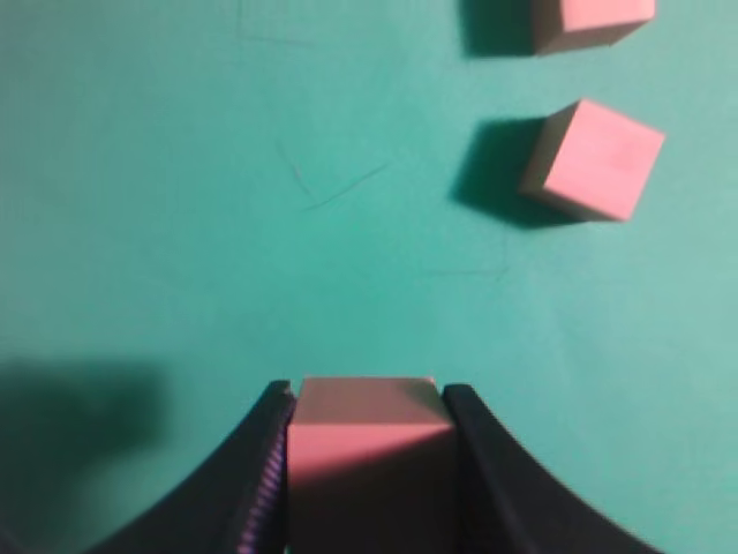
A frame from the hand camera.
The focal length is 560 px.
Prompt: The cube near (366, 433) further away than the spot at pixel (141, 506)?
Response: no

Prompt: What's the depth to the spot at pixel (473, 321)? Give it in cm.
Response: Approximately 21.4 cm.

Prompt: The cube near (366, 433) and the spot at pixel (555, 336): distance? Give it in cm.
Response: It's about 13.6 cm.

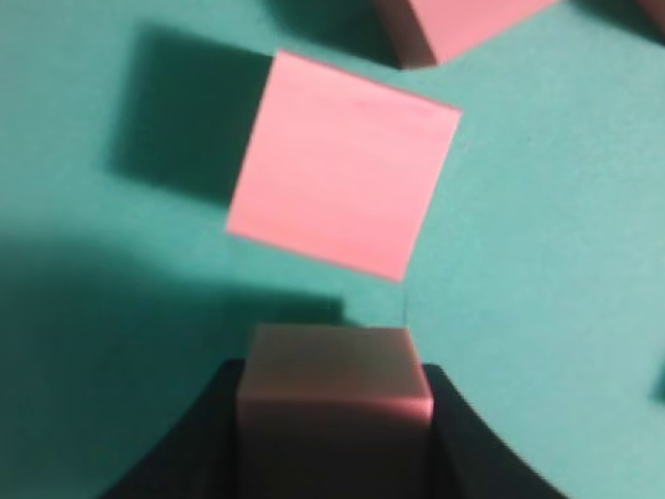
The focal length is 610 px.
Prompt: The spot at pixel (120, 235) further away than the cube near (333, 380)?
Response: yes

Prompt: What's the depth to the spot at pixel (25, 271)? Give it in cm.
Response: Approximately 12.6 cm.

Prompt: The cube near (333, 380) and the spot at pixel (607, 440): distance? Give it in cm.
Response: It's about 8.3 cm.

